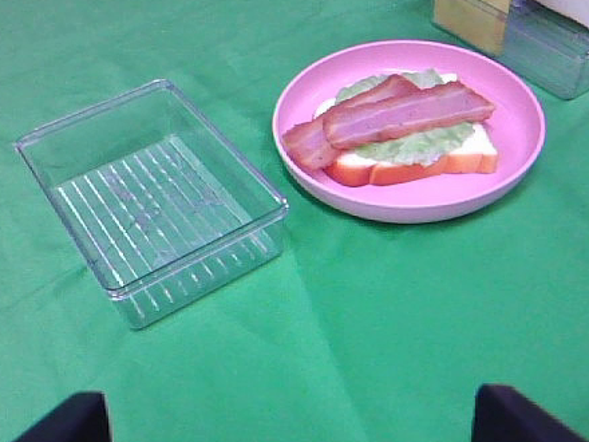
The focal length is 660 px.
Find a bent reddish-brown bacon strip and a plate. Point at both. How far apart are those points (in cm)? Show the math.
Bent reddish-brown bacon strip: at (446, 103), depth ~ 52.7 cm
Plate: at (438, 197), depth ~ 50.0 cm
Offset across the image ~ 7.8 cm
Depth offset = 52.7 - 50.0 = 2.7 cm
Straight-line distance = sqrt(offset across the image**2 + depth offset**2) = sqrt(7.8**2 + 2.7**2) = 8.3 cm
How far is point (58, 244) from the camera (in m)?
0.500
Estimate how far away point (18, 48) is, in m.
0.685
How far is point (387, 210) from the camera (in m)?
0.470
